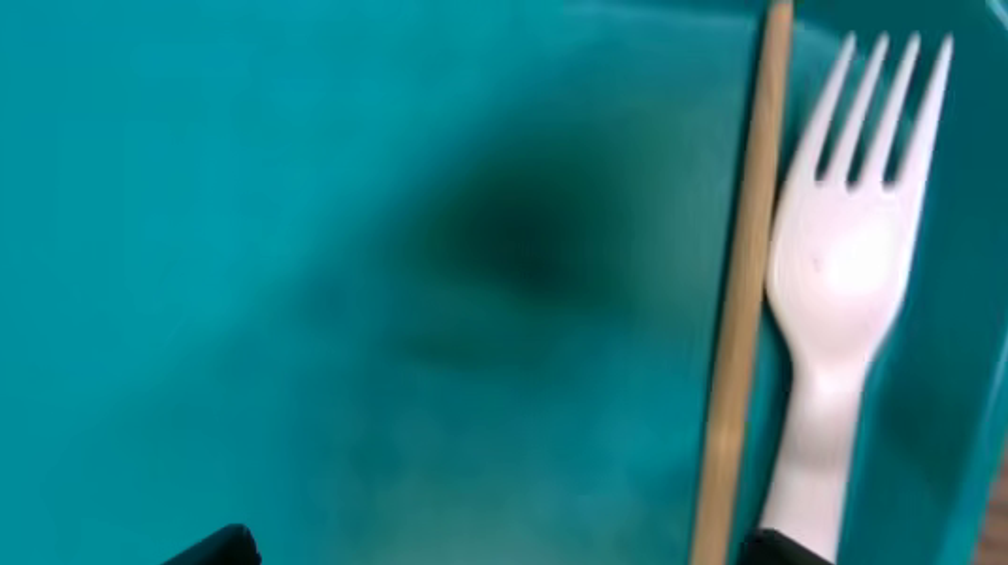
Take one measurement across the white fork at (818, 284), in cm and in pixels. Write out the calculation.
True size ~ 2.5 cm
Endpoints: (768, 275), (903, 301)
Apparent size = sqrt((903 - 768)**2 + (301 - 275)**2) = 137 px
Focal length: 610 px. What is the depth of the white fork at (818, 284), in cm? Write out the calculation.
Depth = focal length * true size / apparent size = 610 * 2.5 / 137 = 11.1 cm
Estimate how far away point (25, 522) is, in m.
0.160
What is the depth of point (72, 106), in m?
0.140
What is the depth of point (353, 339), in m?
0.138
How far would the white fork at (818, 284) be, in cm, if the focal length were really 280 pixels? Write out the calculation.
Depth = focal length * true size / apparent size = 280 * 2.5 / 137 = 5.1 cm
